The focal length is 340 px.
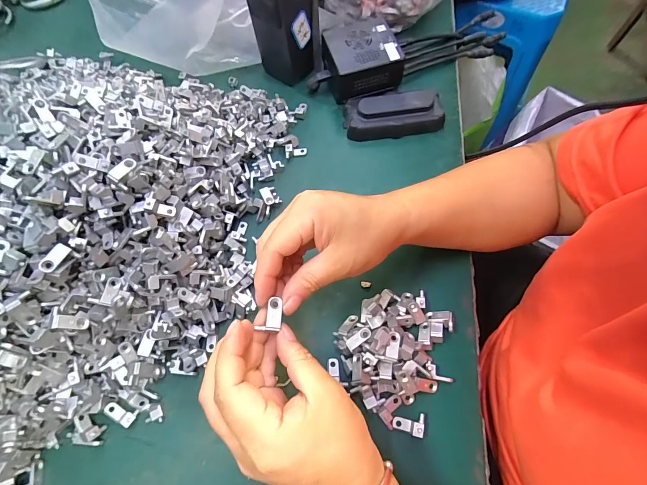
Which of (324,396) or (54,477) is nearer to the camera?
(324,396)

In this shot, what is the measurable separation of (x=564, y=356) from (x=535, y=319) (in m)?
0.04

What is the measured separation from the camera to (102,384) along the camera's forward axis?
27.8 centimetres

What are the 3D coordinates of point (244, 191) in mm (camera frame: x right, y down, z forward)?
(-85, -55, 362)

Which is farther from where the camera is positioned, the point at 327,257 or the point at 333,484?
the point at 327,257

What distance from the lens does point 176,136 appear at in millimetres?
327

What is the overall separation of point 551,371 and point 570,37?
165.9cm

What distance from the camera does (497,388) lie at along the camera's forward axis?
32.4cm

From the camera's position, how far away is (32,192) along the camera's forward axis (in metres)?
0.26

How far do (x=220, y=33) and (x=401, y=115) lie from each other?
23.4cm

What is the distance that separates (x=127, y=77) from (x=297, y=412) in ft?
1.45

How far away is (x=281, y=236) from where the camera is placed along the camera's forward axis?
0.22 metres

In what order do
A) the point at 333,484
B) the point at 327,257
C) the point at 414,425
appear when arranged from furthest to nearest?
the point at 414,425
the point at 327,257
the point at 333,484

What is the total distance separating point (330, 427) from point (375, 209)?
0.456 feet

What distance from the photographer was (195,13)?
394mm

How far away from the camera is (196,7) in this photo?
1.304 feet

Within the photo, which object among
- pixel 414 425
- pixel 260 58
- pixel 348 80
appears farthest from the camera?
pixel 260 58

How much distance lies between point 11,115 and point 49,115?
1.00 inches

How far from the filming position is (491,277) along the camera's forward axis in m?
0.43

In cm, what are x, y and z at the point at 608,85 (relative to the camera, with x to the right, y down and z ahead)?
(99.1, -54.7, 117.3)

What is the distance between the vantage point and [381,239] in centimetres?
23.3

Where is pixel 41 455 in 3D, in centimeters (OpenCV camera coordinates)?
(-22.7, 17.1, 27.1)

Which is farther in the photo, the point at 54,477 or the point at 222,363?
the point at 54,477
